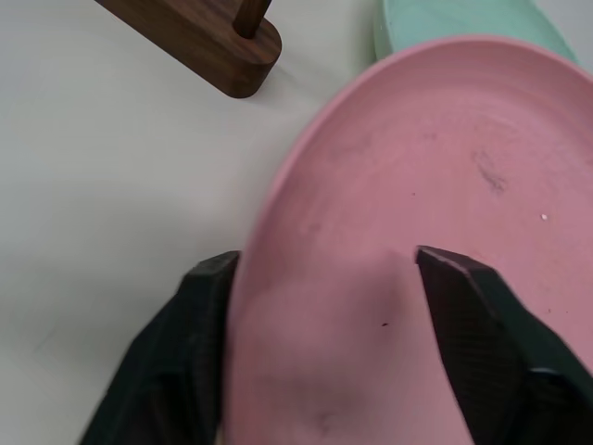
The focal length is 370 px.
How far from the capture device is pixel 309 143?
101 millimetres

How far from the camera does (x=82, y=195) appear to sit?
0.374 feet

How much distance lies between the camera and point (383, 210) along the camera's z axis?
0.116 m

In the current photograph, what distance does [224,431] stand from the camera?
7.9cm

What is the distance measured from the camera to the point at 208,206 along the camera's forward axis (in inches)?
5.14

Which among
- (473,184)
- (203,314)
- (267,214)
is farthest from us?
(473,184)

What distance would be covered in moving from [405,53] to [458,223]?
6.1 cm

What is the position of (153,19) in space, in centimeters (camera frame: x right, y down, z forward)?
(-5.1, -7.4, 13.2)

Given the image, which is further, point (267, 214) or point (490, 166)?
point (490, 166)

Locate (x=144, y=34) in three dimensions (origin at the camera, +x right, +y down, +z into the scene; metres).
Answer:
(-0.057, -0.072, 0.140)

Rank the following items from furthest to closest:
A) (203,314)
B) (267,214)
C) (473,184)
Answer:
(473,184) > (267,214) > (203,314)

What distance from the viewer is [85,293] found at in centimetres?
10.6

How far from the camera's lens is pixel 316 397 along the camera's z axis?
0.099 meters

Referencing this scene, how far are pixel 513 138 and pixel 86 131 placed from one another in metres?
0.156

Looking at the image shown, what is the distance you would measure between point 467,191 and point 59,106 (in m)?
0.143

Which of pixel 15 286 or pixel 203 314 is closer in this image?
pixel 203 314

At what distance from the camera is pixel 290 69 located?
0.165 metres

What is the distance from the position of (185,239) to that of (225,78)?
64 mm

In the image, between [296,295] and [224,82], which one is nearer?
[296,295]

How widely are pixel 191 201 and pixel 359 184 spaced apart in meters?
0.059

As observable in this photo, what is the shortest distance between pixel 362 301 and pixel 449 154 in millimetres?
63

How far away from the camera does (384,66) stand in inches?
4.20

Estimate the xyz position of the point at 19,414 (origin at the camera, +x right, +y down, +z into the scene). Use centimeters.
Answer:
(-6.9, 4.9, 9.2)
